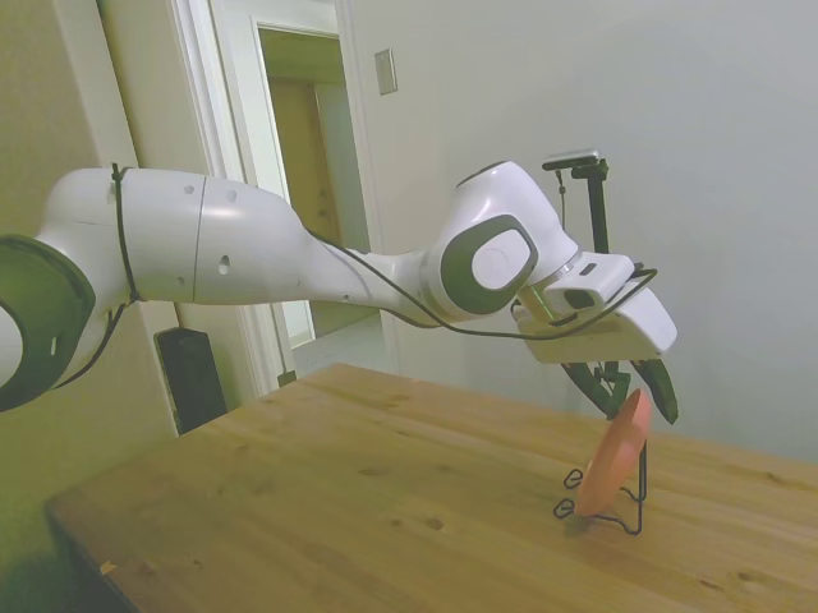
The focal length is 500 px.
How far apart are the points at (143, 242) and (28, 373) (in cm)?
11.3
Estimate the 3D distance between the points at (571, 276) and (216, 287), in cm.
34.6
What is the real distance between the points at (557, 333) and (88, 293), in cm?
47.4
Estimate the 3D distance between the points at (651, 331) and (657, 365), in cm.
7.3
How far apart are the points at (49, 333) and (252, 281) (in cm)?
13.9
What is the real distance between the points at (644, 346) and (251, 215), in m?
0.39
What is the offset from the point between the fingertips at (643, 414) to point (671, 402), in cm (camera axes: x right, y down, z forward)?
0.8, -2.3, -4.9
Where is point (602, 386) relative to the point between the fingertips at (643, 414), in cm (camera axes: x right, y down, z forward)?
-3.7, -2.9, 3.2
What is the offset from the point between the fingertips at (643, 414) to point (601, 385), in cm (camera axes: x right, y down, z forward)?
-3.8, -3.0, 3.1
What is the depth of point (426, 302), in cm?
52.6
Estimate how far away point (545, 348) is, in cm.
63.2
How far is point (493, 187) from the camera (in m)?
0.51
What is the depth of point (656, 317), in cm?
49.1
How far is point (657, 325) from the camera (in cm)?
49.0
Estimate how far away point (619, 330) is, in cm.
51.5
